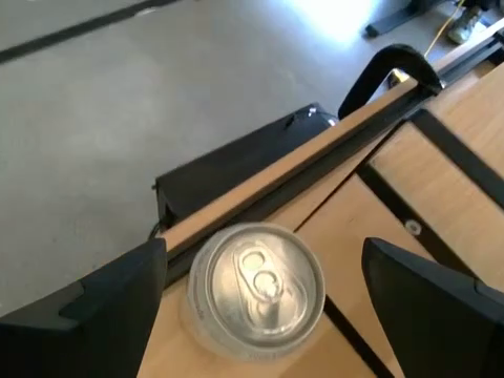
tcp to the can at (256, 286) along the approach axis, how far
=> Roughly 2.6 centimetres
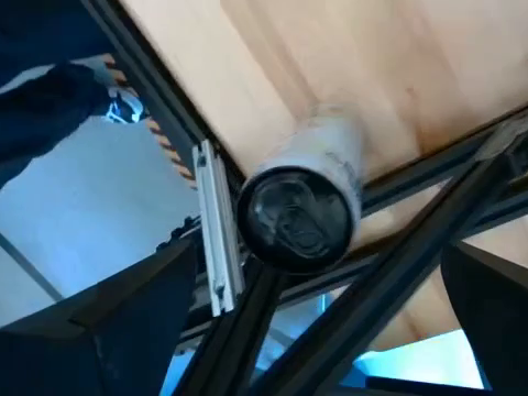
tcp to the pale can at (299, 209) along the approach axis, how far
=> Roughly 5.2 centimetres
